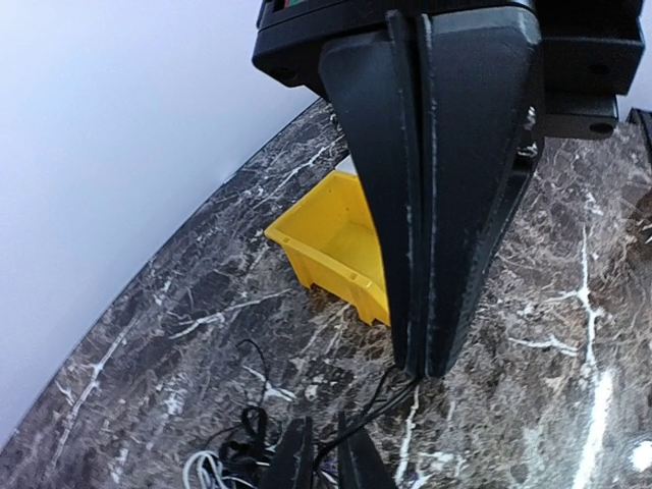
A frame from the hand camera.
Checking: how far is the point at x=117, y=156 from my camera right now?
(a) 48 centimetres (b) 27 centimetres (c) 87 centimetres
(a) 48 centimetres
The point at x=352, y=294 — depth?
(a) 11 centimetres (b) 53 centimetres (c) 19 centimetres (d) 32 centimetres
(d) 32 centimetres
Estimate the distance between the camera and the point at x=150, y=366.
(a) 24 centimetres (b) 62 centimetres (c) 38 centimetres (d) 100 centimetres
(c) 38 centimetres
